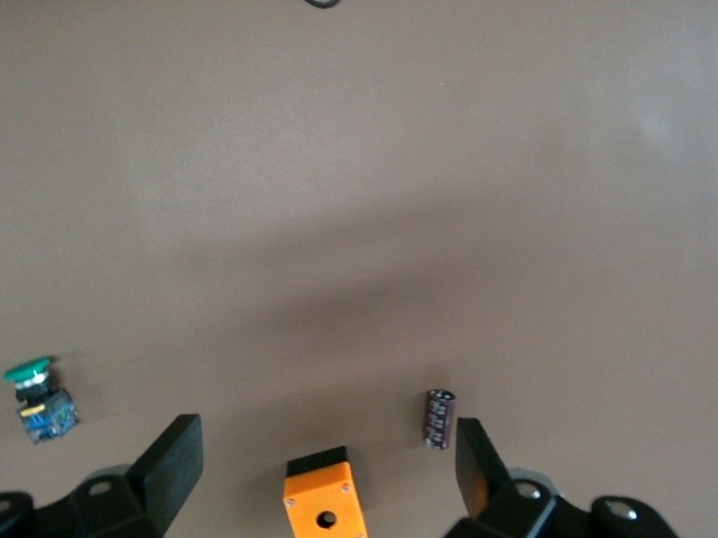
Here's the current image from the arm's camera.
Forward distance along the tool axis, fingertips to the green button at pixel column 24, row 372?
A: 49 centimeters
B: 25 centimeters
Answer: B
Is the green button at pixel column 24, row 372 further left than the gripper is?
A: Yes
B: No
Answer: A
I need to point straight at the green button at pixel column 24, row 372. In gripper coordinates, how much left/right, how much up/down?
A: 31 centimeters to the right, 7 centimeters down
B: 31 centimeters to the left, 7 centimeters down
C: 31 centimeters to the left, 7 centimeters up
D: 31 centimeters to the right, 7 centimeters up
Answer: B
